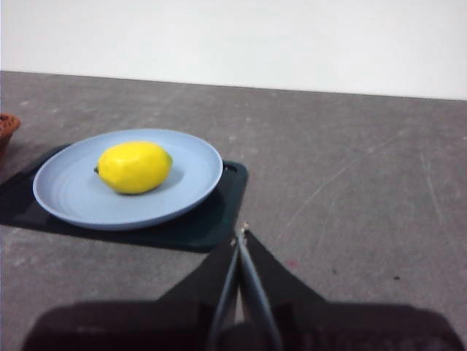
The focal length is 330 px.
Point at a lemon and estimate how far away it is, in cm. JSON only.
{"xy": [135, 167], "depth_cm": 33.4}
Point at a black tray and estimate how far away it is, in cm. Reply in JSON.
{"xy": [212, 220], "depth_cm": 33.4}
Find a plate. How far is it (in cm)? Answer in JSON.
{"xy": [66, 198], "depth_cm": 35.1}
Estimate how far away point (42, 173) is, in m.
0.358
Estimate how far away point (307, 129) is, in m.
0.554
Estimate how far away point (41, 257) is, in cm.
29.5
